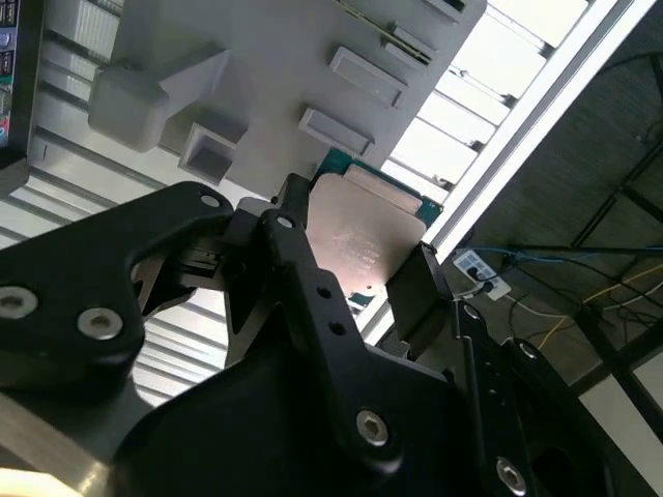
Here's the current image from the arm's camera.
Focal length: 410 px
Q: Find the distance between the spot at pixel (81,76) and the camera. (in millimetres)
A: around 313 millimetres
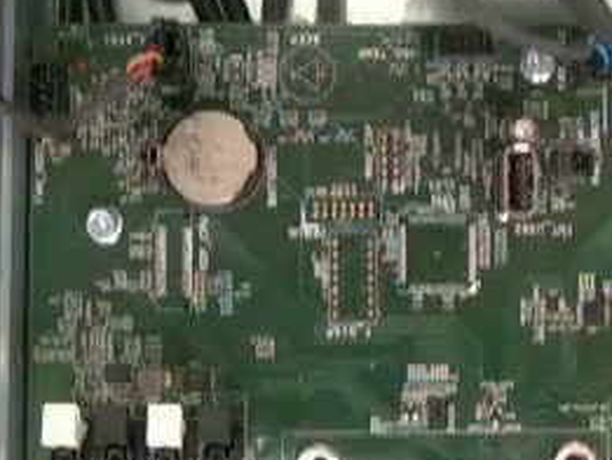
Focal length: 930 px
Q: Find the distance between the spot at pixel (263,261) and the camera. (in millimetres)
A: around 206 millimetres
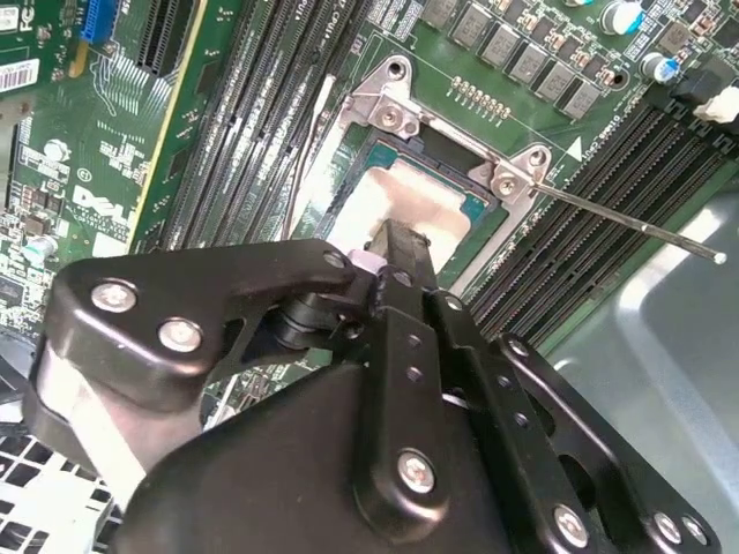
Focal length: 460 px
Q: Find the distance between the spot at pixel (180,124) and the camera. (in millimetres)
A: around 133 millimetres
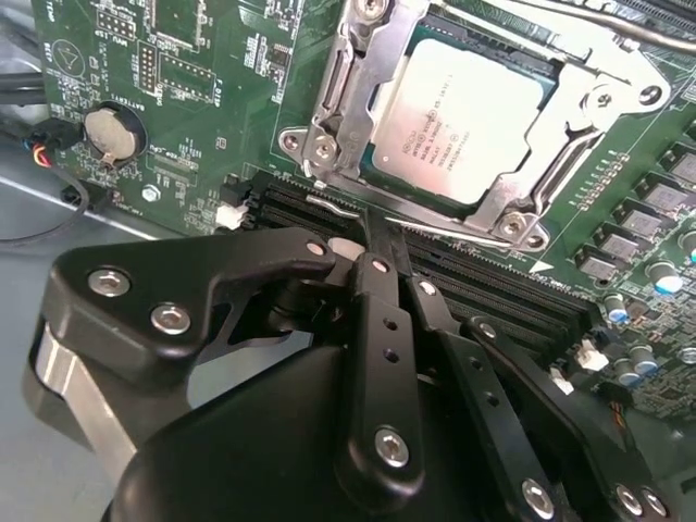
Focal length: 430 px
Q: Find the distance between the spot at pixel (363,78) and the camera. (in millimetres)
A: around 128 millimetres
